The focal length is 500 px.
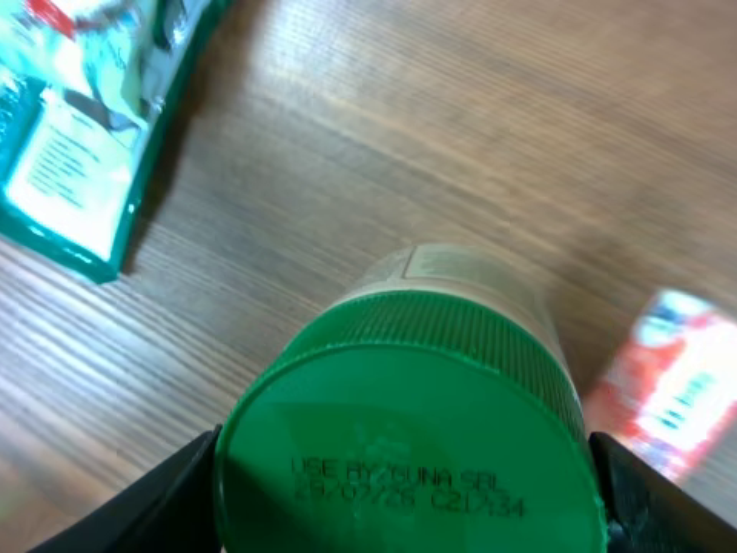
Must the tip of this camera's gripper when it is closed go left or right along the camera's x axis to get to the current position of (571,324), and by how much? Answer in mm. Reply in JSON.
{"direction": "right", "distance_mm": 86}

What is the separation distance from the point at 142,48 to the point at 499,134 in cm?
16.1

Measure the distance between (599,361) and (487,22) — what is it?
6.26 inches

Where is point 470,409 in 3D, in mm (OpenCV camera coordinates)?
(15, 19, 72)

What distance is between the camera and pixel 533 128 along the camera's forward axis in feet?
0.697

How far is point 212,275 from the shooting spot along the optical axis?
26.1cm

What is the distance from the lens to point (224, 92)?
24.4 cm

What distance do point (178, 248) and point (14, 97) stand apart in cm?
10.6

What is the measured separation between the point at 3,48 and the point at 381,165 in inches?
6.95

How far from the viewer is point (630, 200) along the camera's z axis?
8.16 inches

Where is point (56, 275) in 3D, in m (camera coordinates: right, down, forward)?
(-0.169, 0.000, 0.283)

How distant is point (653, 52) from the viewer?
0.645 feet

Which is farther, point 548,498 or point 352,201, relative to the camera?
point 352,201

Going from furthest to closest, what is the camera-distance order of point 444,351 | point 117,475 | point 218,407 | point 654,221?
point 117,475, point 218,407, point 654,221, point 444,351

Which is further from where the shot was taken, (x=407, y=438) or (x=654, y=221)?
(x=654, y=221)

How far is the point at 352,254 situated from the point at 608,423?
0.474 ft

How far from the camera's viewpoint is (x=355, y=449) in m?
0.078

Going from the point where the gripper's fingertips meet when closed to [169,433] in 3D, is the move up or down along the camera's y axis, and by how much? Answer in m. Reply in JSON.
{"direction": "down", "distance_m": 0.052}

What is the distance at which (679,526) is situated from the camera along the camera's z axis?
0.059 m

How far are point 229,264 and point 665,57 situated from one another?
0.219m

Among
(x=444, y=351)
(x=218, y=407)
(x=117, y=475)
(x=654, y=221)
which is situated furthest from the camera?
(x=117, y=475)

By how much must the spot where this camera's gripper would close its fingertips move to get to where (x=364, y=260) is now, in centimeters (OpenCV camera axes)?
(-0.8, -4.2, 14.6)

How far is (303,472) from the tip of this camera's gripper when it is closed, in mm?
23

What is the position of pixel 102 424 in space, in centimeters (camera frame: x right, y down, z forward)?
(-14.9, 8.4, 29.2)

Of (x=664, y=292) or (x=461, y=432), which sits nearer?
(x=461, y=432)

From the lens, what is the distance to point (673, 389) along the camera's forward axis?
0.705ft

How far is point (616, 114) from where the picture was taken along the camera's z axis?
0.668 feet
